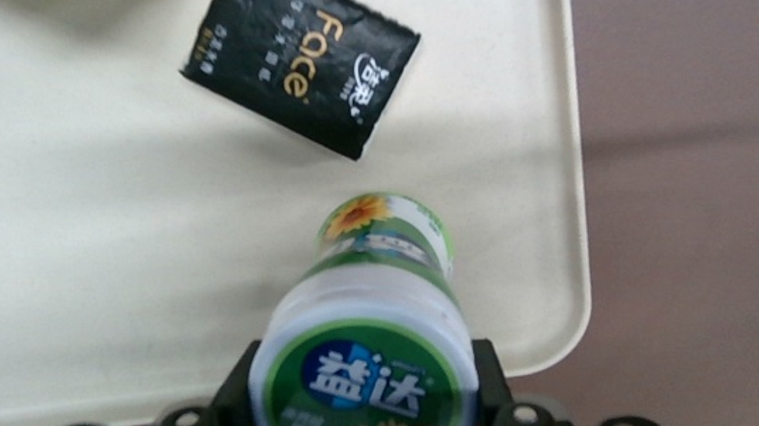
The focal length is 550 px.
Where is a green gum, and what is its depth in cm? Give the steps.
Location: (366, 392)
Opposite edges: (249, 372), (465, 325)
Size in the image = sqrt((465 - 249)^2 + (372 - 325)^2) = 221 px
Physical size ≈ 5.0 cm
Depth = focal length * physical size / size in the image = 550 * 5.0 / 221 = 12.4 cm
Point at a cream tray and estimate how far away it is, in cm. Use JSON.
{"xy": [78, 300], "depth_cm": 25.1}
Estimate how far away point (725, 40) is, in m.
0.223
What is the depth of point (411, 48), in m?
0.198
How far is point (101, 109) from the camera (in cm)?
22.7
